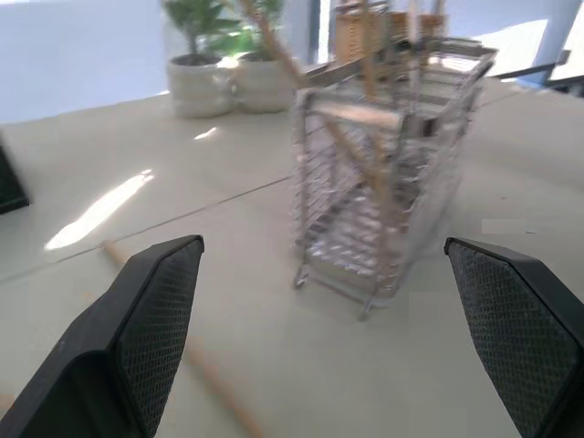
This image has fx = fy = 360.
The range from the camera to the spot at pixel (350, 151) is 22 cm.
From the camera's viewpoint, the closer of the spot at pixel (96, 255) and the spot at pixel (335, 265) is the spot at pixel (335, 265).
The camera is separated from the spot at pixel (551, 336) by 6 cm.
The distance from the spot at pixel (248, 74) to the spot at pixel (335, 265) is 38 cm.
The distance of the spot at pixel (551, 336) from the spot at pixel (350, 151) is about 17 cm.
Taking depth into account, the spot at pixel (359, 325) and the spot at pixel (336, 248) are 6 cm apart.
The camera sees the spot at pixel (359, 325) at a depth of 24 cm.
